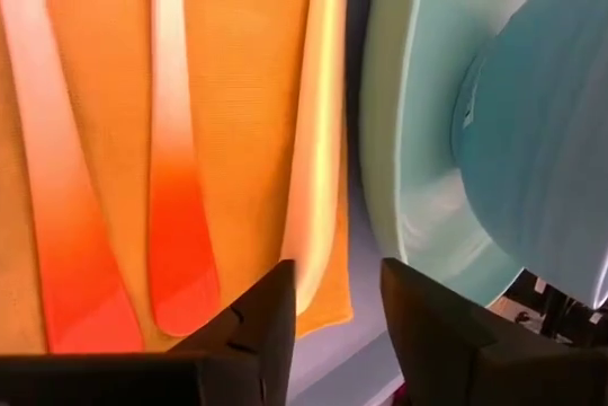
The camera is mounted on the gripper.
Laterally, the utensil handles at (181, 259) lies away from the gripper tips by 45mm left.
